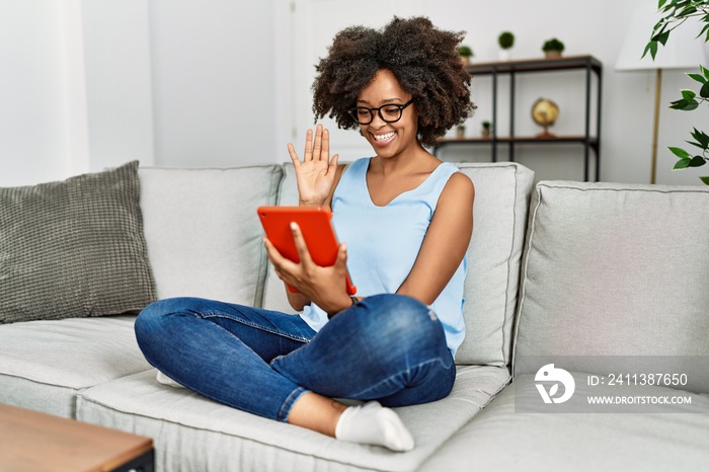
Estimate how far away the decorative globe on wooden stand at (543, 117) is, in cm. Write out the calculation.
Opposite edges: (544, 97), (544, 137)
Actual size ~ 24.6 cm
Apparent size = 137 - 97 = 40 px
Focal length ~ 660 px
Depth = focal length * actual size / apparent size = 660 * 24.6 / 40 = 405.9 cm
